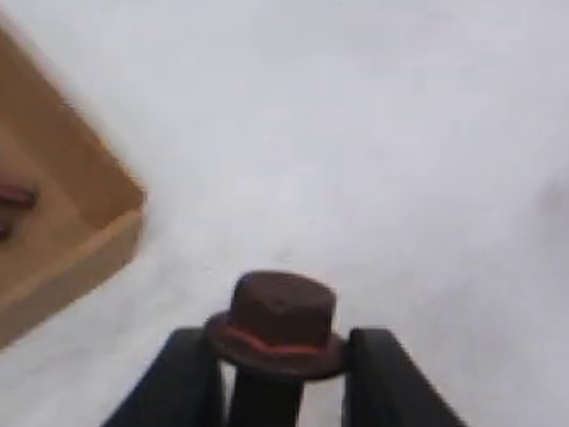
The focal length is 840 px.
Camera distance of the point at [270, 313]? 10.7 cm
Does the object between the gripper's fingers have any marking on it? Yes, it has a reddish band or streak near where its raised top meets the rim.
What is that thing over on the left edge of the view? An open brown box
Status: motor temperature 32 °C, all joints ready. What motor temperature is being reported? 32 °C
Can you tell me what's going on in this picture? A dark gripper at the bottom holds a dark brown, hat-shaped object above a pale surface, with part of an open brown box at the left.
